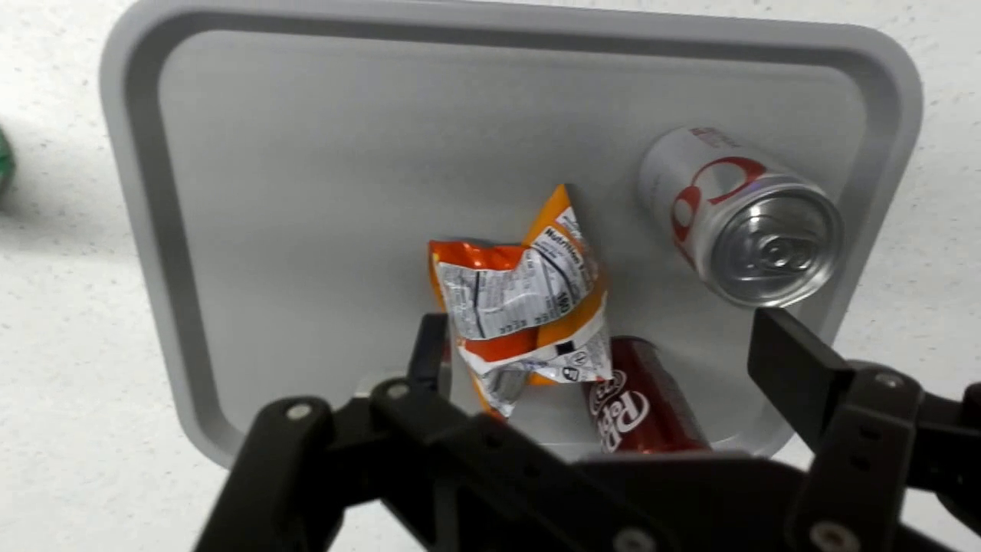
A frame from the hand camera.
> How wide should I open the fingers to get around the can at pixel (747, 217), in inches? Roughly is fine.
Best guess: 2in.
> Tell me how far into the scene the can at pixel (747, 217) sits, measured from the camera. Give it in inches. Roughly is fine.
It's 8in away.
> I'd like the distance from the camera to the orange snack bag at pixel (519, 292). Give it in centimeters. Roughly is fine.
Maybe 28cm.
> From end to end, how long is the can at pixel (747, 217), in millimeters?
That's around 108mm.
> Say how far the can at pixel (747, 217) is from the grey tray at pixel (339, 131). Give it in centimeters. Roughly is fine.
Approximately 20cm.
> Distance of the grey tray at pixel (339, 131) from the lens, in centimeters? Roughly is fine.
The camera is 29cm from the grey tray at pixel (339, 131).
